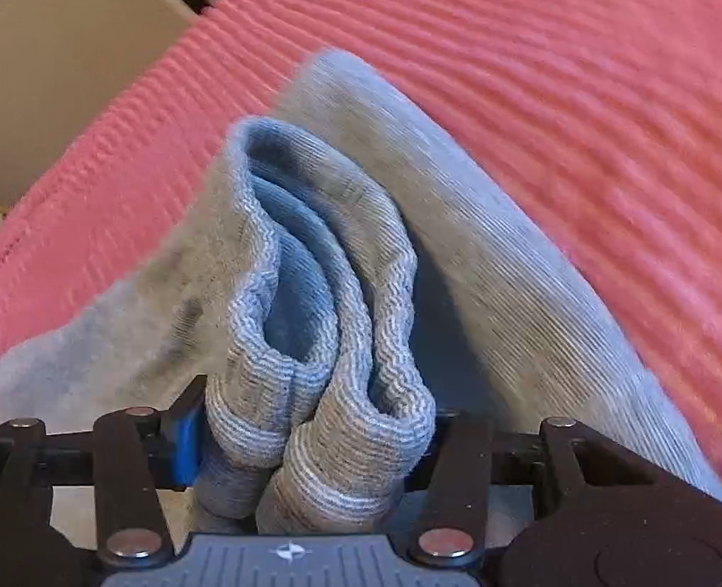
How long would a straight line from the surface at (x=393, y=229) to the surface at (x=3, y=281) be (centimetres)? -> 57.3 cm
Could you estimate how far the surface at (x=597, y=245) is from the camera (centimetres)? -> 18.1 cm
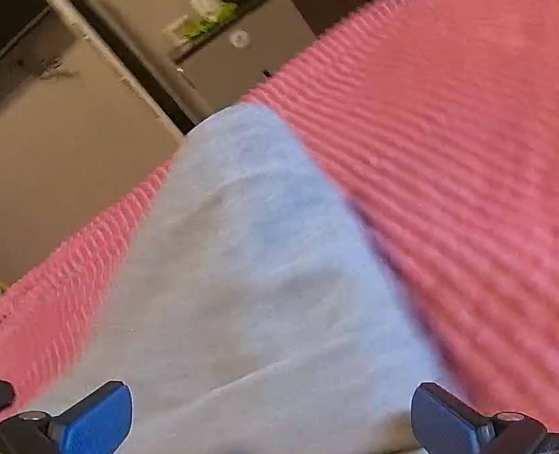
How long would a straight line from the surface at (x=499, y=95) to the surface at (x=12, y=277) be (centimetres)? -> 214.7 cm
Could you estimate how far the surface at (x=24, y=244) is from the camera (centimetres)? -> 196.9 cm
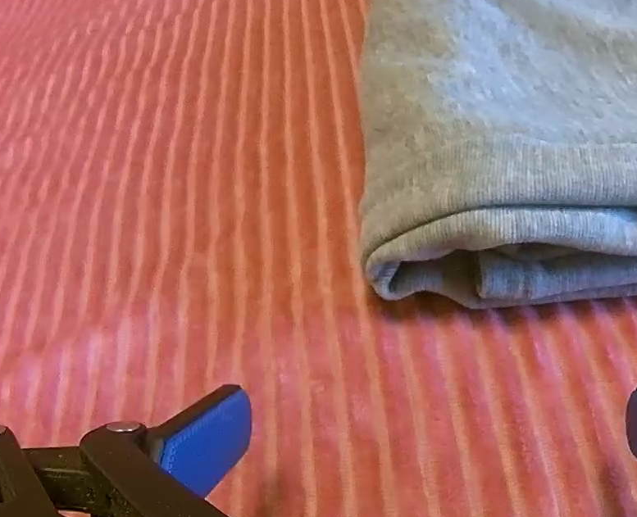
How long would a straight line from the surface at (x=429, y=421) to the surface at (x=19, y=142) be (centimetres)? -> 27.2 cm
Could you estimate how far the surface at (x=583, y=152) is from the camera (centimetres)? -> 18.5 cm
